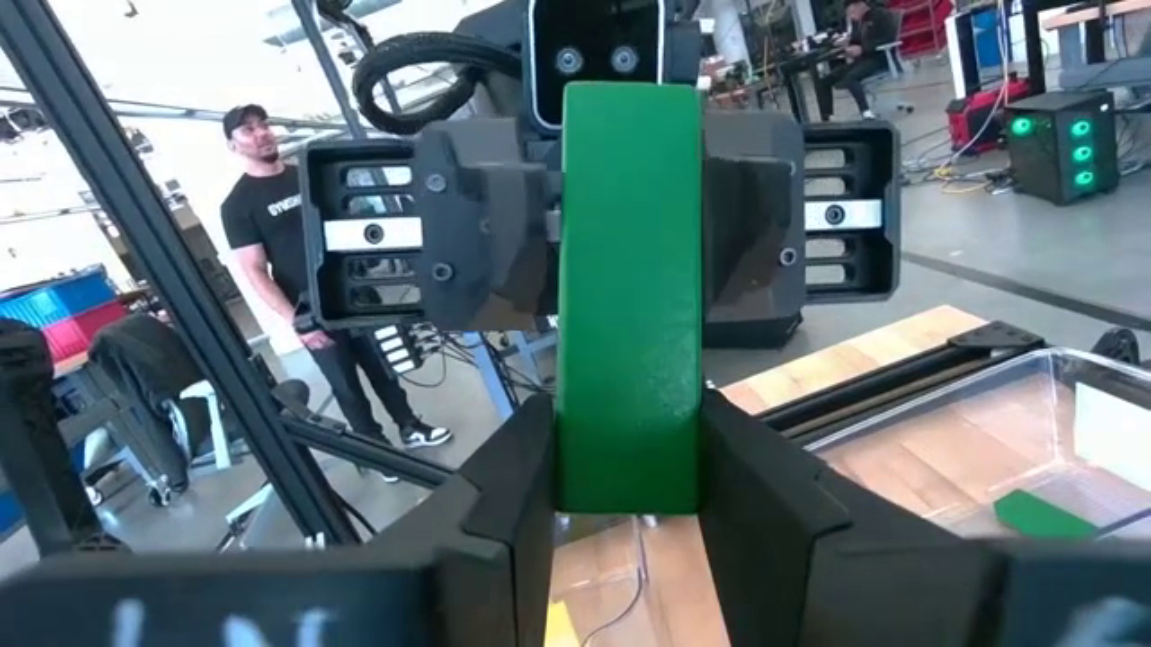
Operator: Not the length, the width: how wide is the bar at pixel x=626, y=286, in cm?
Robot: 2.3cm
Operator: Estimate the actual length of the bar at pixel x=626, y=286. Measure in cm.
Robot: 7.0cm
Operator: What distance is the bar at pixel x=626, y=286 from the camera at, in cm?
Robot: 9.4cm
